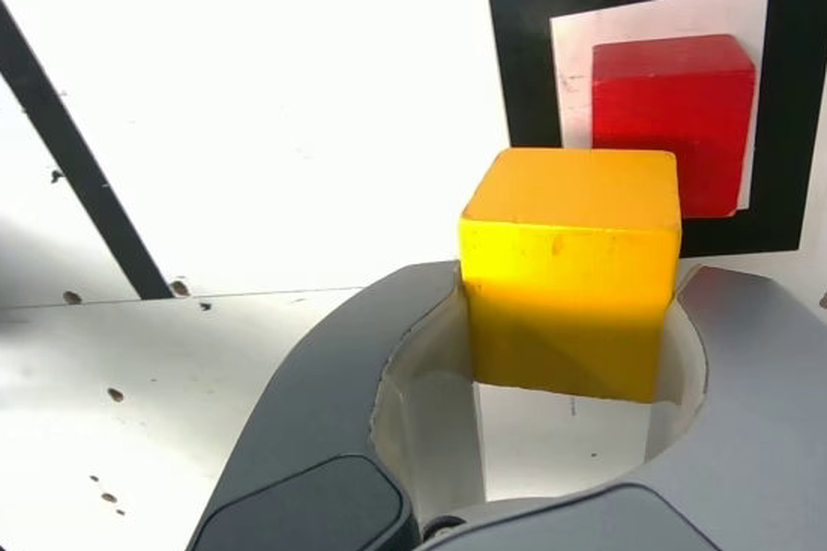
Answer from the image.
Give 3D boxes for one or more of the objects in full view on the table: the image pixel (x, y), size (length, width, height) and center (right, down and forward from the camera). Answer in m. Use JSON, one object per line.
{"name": "red cube", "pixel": [691, 98], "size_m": [0.040, 0.039, 0.040], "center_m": [0.072, -0.045, 0.169]}

